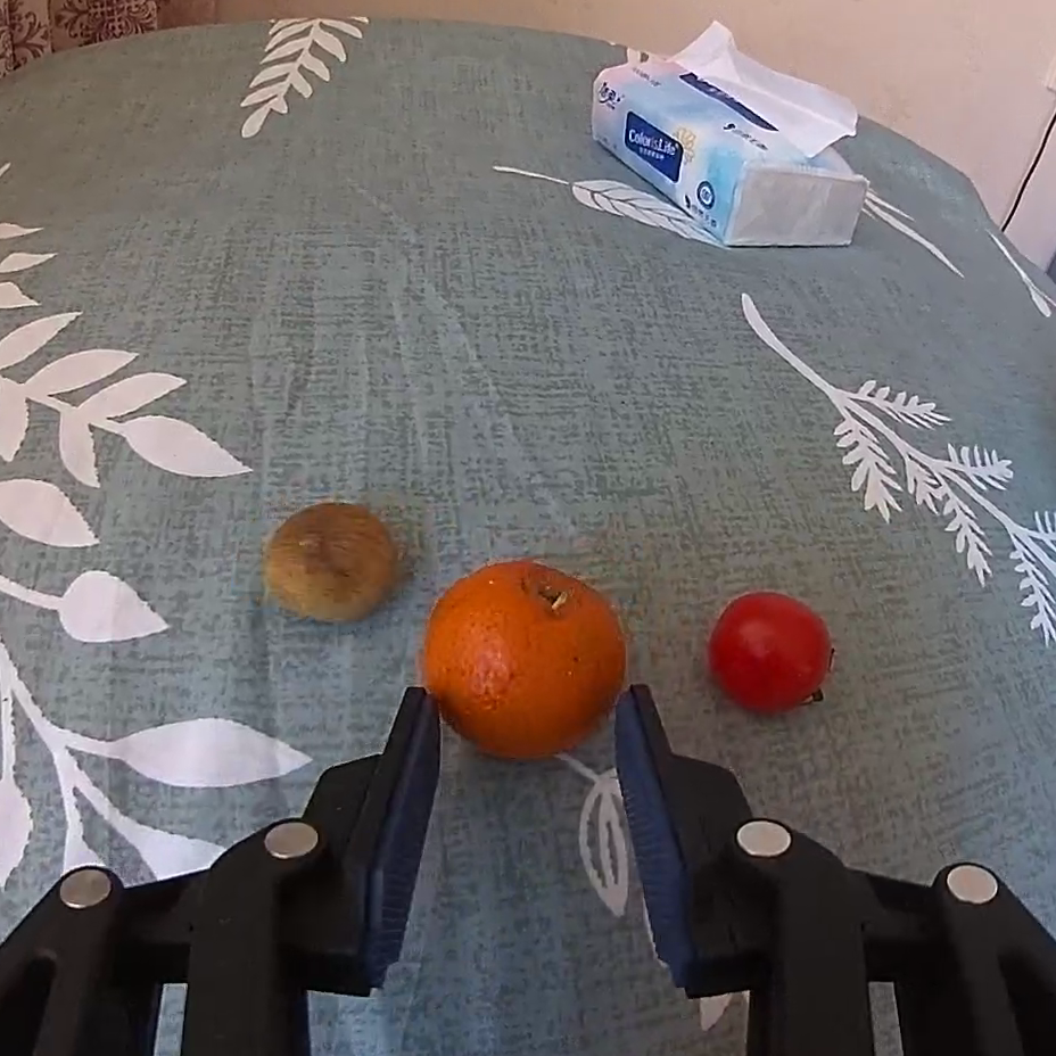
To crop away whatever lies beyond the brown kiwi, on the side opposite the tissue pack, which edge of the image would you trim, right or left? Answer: left
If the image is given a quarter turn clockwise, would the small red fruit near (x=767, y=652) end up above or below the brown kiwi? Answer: below
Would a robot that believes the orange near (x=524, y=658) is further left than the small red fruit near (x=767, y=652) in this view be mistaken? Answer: no
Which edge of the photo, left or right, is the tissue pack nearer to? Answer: right
